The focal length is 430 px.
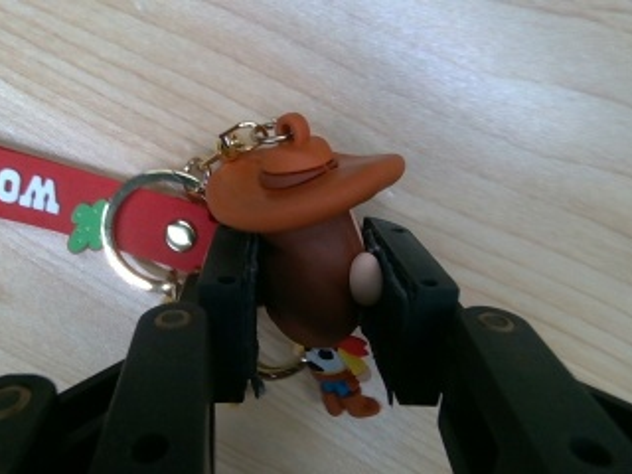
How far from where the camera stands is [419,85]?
10.6cm

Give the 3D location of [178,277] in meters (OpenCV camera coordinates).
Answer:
(-0.035, 0.010, 0.106)

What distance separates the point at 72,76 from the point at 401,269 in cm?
8.7

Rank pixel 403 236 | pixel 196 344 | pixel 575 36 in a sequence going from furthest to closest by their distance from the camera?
1. pixel 575 36
2. pixel 403 236
3. pixel 196 344

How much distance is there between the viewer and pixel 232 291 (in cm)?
6.9

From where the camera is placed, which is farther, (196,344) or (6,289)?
(6,289)

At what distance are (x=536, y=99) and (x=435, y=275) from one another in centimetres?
6.3

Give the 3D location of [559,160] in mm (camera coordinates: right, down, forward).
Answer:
(61, -19, 114)

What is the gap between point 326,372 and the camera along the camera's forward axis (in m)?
0.094

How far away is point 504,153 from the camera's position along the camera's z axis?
0.112 metres

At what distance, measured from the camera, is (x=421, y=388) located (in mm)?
81

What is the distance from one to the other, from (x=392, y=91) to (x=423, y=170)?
0.069 feet

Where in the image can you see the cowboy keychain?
[305, 228]

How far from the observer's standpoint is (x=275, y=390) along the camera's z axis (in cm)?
11.7

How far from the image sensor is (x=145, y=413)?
5.0 centimetres

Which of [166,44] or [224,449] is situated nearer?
[166,44]

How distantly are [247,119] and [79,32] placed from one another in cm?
4.4

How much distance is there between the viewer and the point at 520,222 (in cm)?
11.6
